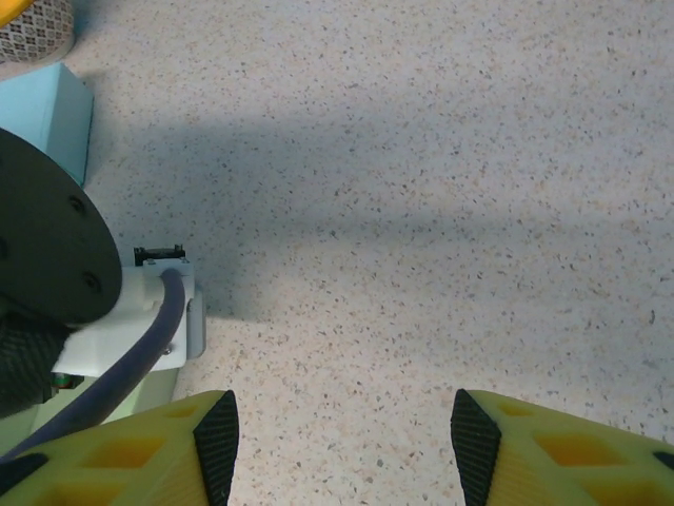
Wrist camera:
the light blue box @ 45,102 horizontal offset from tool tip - left 24.4 centimeters
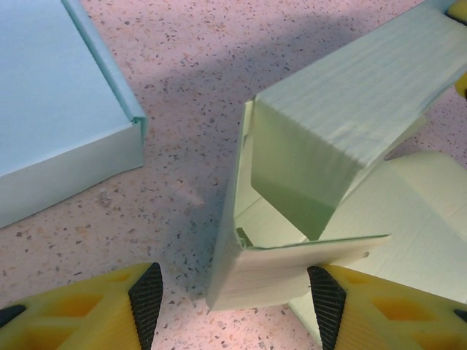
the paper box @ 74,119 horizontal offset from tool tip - left 7.0 centimeters
